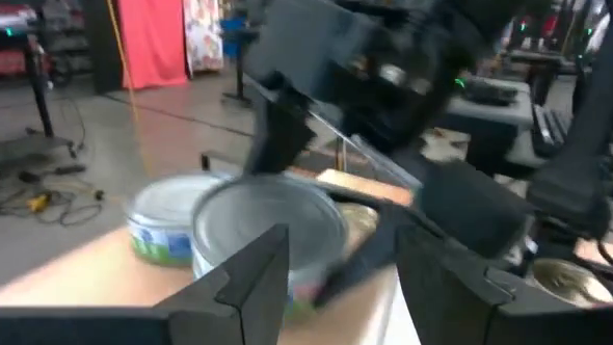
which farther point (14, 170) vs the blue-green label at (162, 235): point (14, 170)
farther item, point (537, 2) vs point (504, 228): point (537, 2)
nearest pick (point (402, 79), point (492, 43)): point (402, 79)
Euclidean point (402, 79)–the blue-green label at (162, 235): 0.166 m
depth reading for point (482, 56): 0.161 m
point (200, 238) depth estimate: 0.168 m
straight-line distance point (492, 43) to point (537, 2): 0.045 m
